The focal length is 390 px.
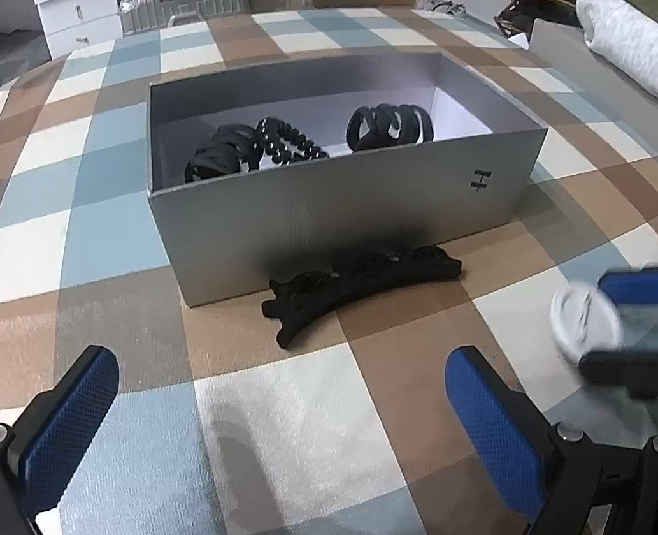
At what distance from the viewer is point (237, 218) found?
0.136m

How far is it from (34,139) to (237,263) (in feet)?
0.832

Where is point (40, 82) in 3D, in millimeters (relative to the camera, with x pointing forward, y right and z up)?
(324, -329, 212)

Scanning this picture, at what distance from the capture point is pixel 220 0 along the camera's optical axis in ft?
3.639

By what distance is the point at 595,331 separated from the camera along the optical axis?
0.146m

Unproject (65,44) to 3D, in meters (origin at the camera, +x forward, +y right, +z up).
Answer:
(1.155, -1.071, 0.918)

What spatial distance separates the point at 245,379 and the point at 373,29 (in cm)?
45.7

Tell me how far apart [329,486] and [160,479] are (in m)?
0.060

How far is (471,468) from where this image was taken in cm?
12.8

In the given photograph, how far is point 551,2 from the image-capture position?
1162mm

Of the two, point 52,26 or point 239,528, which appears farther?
point 52,26

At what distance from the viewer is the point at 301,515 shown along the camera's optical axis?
115 millimetres

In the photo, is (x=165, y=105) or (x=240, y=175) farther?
(x=165, y=105)

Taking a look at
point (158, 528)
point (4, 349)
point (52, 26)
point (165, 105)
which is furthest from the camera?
point (52, 26)

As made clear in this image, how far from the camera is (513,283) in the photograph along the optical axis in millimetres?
186

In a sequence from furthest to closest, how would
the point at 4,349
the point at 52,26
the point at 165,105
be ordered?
the point at 52,26
the point at 165,105
the point at 4,349

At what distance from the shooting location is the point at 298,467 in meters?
0.127

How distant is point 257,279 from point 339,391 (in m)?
0.059

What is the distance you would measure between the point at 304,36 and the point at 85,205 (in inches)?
12.89

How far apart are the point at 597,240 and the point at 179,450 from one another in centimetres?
25.7

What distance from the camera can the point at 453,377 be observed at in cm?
11.0

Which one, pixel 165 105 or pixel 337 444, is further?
pixel 165 105

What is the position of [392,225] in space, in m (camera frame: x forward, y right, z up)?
(0.172, 0.028, 0.018)
